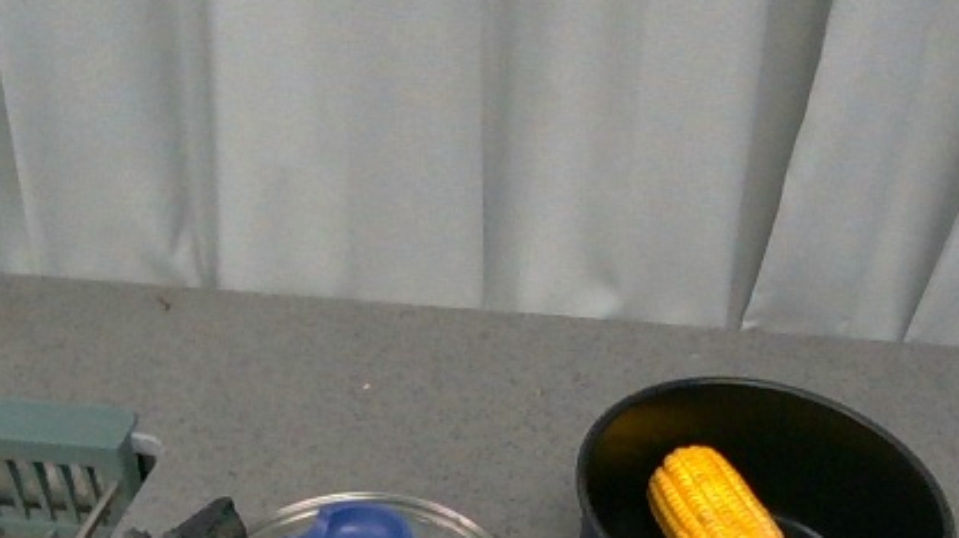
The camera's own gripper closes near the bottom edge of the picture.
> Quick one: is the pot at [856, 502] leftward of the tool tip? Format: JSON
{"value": false}
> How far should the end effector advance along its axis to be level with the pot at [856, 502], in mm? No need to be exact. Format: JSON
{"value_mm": 295}
